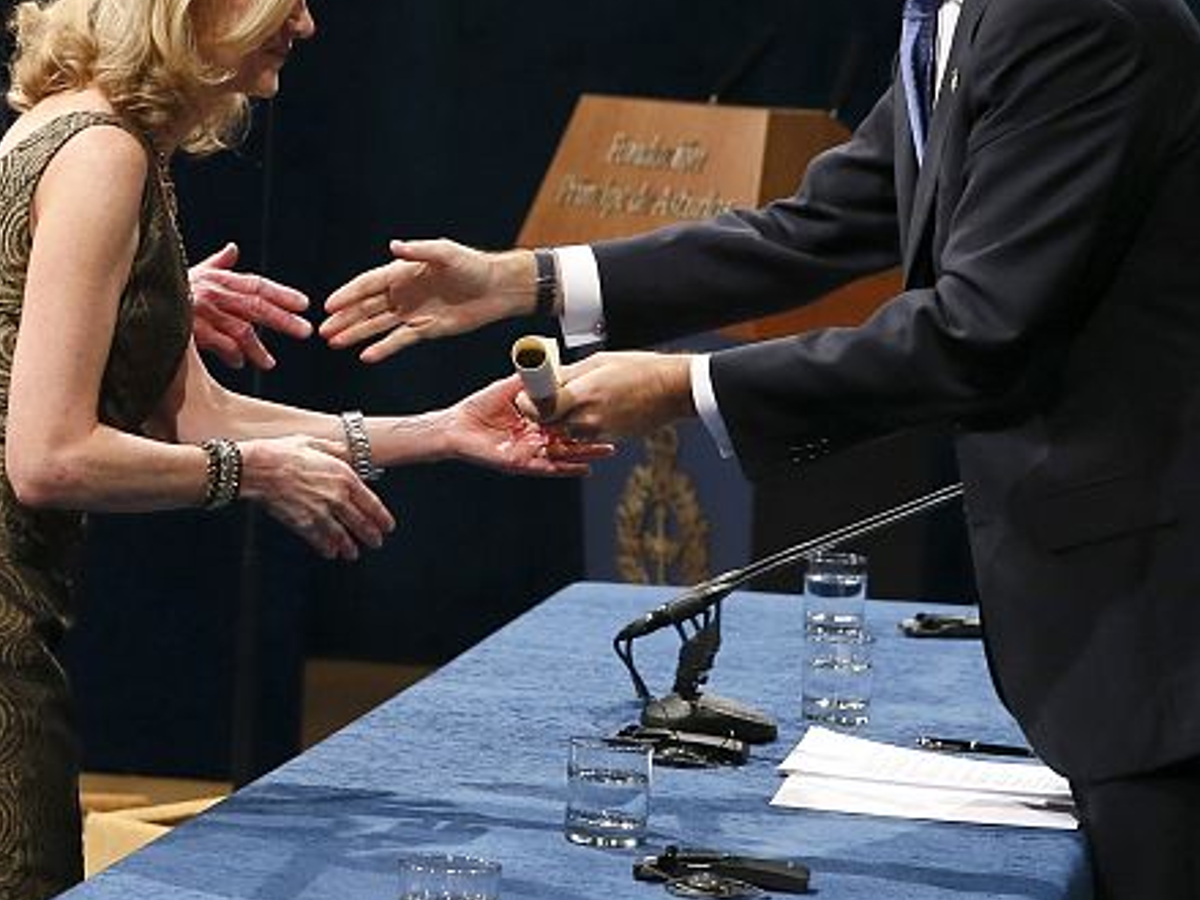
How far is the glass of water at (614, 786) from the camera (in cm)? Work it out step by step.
Endpoints: (608, 738), (608, 849)
Real size ≈ 10.4 cm
Apparent size = 849 − 738 = 111 px
Focal length ≈ 5720 px
Distance from the camera = focal length × real size ÷ apparent size = 5720 × 10.4 ÷ 111 = 535.9 cm
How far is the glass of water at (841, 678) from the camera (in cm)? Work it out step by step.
Endpoints: (850, 628), (850, 731)
Real size ≈ 12.1 cm
Apparent size = 731 − 628 = 103 px
Distance from the camera = focal length × real size ÷ apparent size = 5720 × 12.1 ÷ 103 = 672.0 cm
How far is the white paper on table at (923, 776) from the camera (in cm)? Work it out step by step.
Endpoints: (778, 768), (1072, 794)
Real size ≈ 31.0 cm
Apparent size = √((1072 − 778)² + (794 − 768)²) = 295 px
Distance from the camera = focal length × real size ÷ apparent size = 5720 × 31.0 ÷ 295 = 601.1 cm
